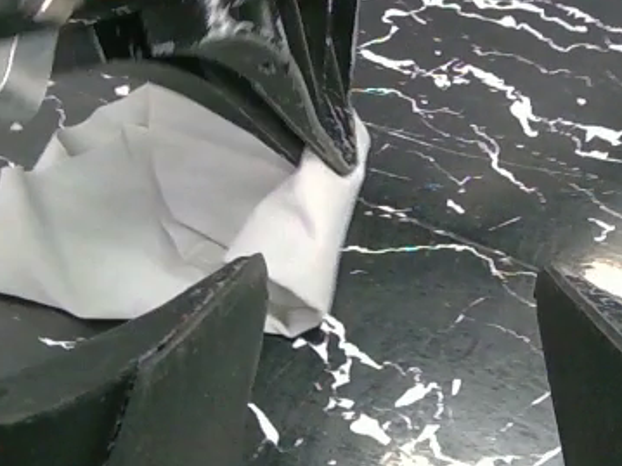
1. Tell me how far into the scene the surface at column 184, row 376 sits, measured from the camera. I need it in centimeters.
10.5
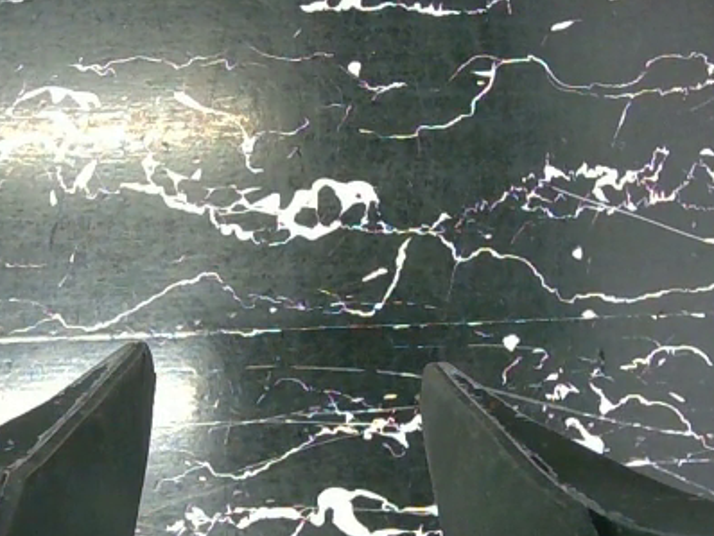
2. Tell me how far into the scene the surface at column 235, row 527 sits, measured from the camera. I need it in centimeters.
28.4
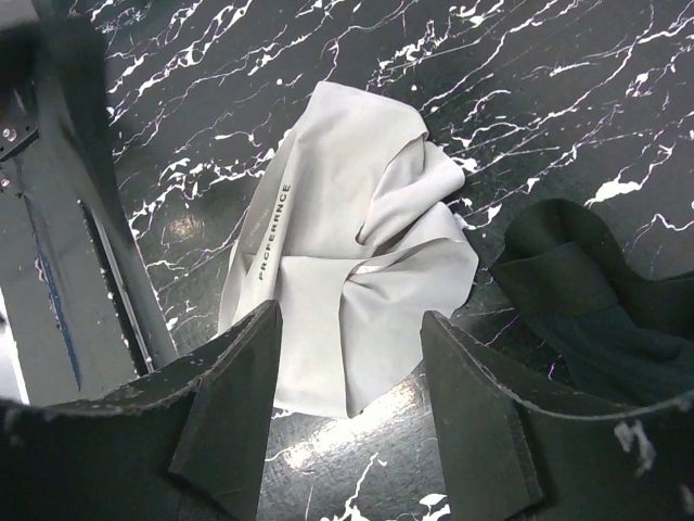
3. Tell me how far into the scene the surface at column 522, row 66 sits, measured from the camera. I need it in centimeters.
32.3
